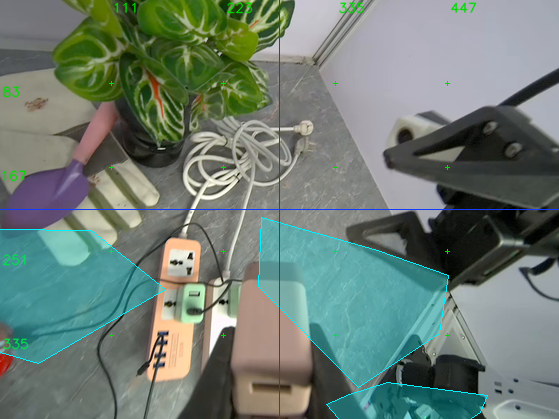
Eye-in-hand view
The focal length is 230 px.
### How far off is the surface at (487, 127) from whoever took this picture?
138 mm

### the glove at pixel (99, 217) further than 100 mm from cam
yes

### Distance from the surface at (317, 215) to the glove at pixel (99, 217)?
393 mm

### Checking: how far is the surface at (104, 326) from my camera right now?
274 mm

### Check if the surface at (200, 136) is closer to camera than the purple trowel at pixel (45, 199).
no

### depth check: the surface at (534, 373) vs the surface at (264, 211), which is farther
the surface at (534, 373)

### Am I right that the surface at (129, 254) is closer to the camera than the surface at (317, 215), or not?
yes

